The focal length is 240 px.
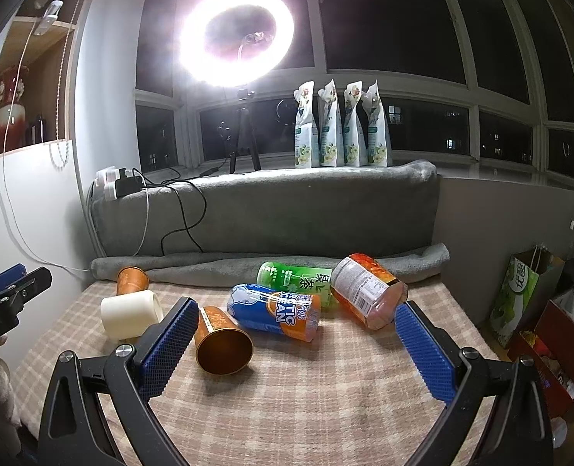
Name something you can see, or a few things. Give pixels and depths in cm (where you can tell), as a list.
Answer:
- green tea bottle (298,281): 35.9 cm
- ring light (236,32)
- orange jar (367,291): 28.9 cm
- grey blanket roll (255,266)
- blue-orange can (275,312): 29.5 cm

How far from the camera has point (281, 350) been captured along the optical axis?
294mm

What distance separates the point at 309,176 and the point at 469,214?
0.35m

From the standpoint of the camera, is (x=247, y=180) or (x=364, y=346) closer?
(x=364, y=346)

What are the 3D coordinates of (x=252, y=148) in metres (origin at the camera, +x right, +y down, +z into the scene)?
(-0.076, -0.186, 0.497)

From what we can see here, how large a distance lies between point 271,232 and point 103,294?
432mm

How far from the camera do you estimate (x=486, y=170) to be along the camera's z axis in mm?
1006

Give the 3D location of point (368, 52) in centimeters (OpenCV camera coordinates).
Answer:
(40.8, -92.6, 90.5)

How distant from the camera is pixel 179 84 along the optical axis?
98.1 cm

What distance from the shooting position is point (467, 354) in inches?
2.29

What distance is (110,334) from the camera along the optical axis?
27.2 centimetres

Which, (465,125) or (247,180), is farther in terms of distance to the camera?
(465,125)

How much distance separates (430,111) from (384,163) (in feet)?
2.77

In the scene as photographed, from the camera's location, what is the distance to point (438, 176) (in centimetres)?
38.3

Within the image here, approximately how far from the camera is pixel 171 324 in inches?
3.39

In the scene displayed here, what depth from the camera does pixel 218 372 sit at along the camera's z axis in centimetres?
25.2

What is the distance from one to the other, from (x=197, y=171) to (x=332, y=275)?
39.51 inches

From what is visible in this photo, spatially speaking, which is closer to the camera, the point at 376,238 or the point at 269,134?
the point at 376,238
